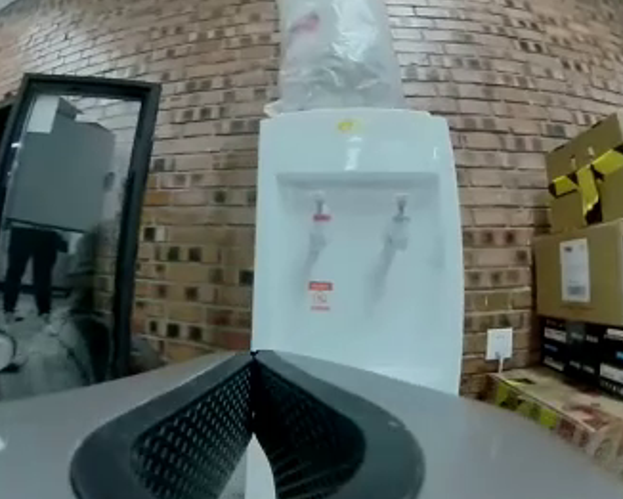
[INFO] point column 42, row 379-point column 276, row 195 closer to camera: Point column 276, row 195.
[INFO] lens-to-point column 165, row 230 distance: 82.9 cm.
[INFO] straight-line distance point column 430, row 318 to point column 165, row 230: 77.1 cm.
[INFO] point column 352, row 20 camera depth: 46.3 cm.
